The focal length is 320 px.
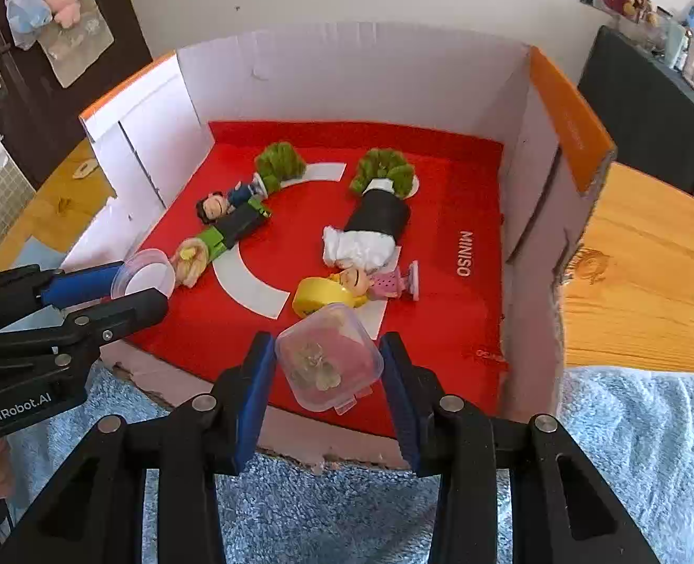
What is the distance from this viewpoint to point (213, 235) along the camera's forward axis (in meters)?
0.198

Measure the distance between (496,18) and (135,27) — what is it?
1471mm

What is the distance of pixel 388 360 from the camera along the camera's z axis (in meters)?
0.104

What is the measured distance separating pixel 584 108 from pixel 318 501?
0.196 m

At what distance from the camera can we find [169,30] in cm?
92.5

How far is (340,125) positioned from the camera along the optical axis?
23.0 centimetres

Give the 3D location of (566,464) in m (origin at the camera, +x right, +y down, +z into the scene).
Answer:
(0.053, 0.045, 0.056)

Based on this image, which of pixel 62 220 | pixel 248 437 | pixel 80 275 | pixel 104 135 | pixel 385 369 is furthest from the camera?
pixel 62 220

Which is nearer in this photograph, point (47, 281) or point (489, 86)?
point (47, 281)

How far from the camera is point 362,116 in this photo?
221 millimetres

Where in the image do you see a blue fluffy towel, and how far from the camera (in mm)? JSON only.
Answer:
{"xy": [327, 517], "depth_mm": 121}

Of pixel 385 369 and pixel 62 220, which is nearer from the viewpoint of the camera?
pixel 385 369

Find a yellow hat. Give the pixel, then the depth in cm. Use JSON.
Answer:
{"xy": [321, 293], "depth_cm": 15.0}

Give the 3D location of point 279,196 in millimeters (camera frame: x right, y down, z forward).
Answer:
(-49, -62, 229)

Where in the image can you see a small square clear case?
(327,362)

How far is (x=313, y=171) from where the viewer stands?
9.44 inches

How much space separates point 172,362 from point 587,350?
240 millimetres

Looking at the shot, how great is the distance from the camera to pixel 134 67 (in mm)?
975

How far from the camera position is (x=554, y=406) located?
0.090 metres

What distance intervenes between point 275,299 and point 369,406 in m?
0.081

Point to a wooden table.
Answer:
(644, 265)
